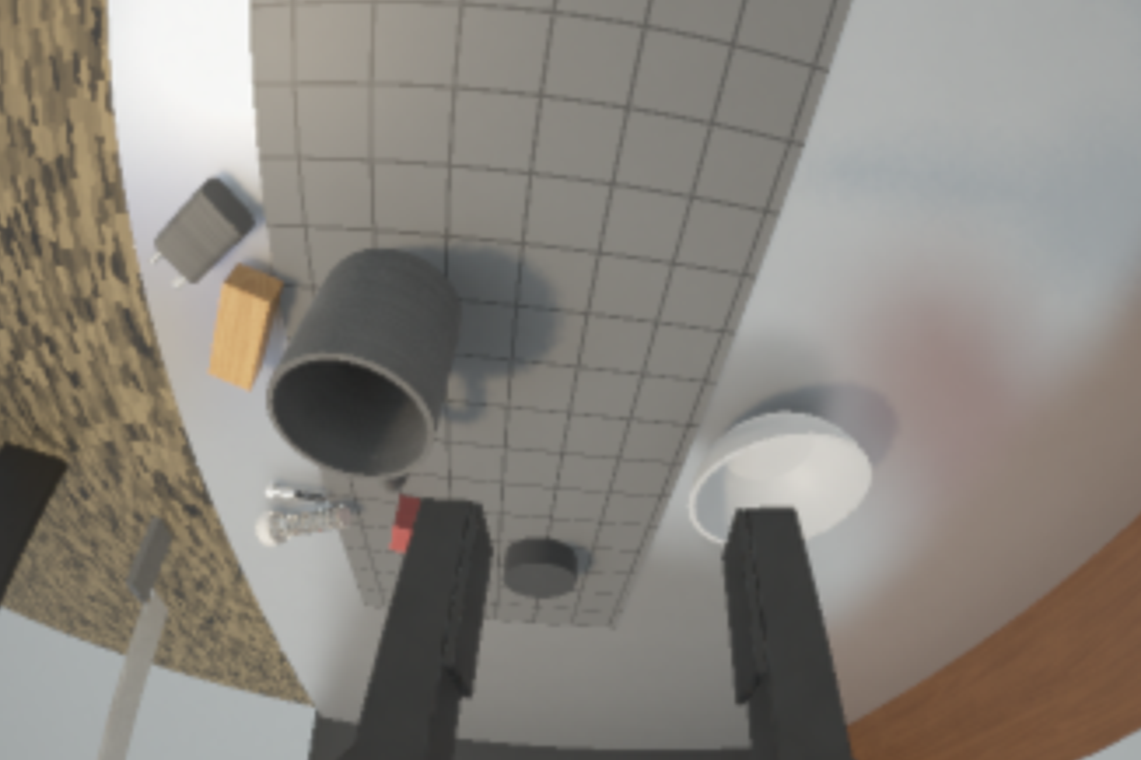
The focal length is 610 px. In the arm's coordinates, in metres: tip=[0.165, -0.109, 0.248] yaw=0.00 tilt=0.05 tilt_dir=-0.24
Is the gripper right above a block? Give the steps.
Block: pixel (243, 323)
Spot straight below the gripper: (597, 167)
Offset right in the picture ~ -0.176 m
Offset up in the picture ~ -0.060 m
Picture right, in the arm's axes = (cos(yaw), sin(yaw)) = (cos(0.00), sin(0.00)) = (1.000, 0.000)
Picture up, in the arm's axes = (-sin(yaw), cos(yaw)) = (0.000, 1.000)
Move = offset right * picture right + offset up * picture up = -0.176 * (1.000, 0.000) + (-0.060) * (0.000, 1.000) = (-0.176, -0.060) m
New position = tip + move = (0.165, -0.109) + (-0.176, -0.060) = (-0.011, -0.169) m
Distance to move = sqrt((-0.176)**2 + (-0.060)**2) = 0.186 m
Lined up (within 0.02 m)? 0.186 >= 0.02, so no
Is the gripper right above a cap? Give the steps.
Cap: pixel (540, 569)
Spot straight below the gripper: (597, 167)
Offset right in the picture ~ -0.041 m
Offset up in the picture ~ -0.278 m
Picture right, in the arm's axes = (cos(yaw), sin(yaw)) = (cos(0.00), sin(0.00)) = (1.000, 0.000)
Picture up, in the arm's axes = (-sin(yaw), cos(yaw)) = (0.000, 1.000)
Move = offset right * picture right + offset up * picture up = -0.041 * (1.000, 0.000) + (-0.278) * (0.000, 1.000) = (-0.041, -0.278) m
New position = tip + move = (0.165, -0.109) + (-0.041, -0.278) = (0.124, -0.387) m
Distance to move = sqrt((-0.041)**2 + (-0.278)**2) = 0.281 m
Lined up (within 0.02 m)? 0.281 >= 0.02, so no
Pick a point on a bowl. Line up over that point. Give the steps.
Bowl: pixel (778, 474)
Spot straight below the gripper: (597, 167)
Offset right in the picture ~ 0.116 m
Offset up in the picture ~ -0.198 m
Picture right, in the arm's axes = (cos(yaw), sin(yaw)) = (cos(0.00), sin(0.00)) = (1.000, 0.000)
Picture up, in the arm's axes = (-sin(yaw), cos(yaw)) = (0.000, 1.000)
Move = offset right * picture right + offset up * picture up = 0.116 * (1.000, 0.000) + (-0.198) * (0.000, 1.000) = (0.116, -0.198) m
New position = tip + move = (0.165, -0.109) + (0.116, -0.198) = (0.281, -0.307) m
Distance to move = sqrt(0.116**2 + (-0.198)**2) = 0.229 m
Already lined up (within 0.02 m)? 0.229 >= 0.02, so no
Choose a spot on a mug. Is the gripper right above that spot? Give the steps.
Mug: pixel (355, 404)
Spot straight below the gripper: (597, 167)
Offset right in the picture ~ -0.120 m
Offset up in the picture ~ -0.101 m
Picture right, in the arm's axes = (cos(yaw), sin(yaw)) = (cos(0.00), sin(0.00)) = (1.000, 0.000)
Picture up, in the arm's axes = (-sin(yaw), cos(yaw)) = (0.000, 1.000)
Move = offset right * picture right + offset up * picture up = -0.120 * (1.000, 0.000) + (-0.101) * (0.000, 1.000) = (-0.120, -0.101) m
New position = tip + move = (0.165, -0.109) + (-0.120, -0.101) = (0.045, -0.210) m
Distance to move = sqrt((-0.120)**2 + (-0.101)**2) = 0.157 m
Lined up (within 0.02 m)? 0.157 >= 0.02, so no
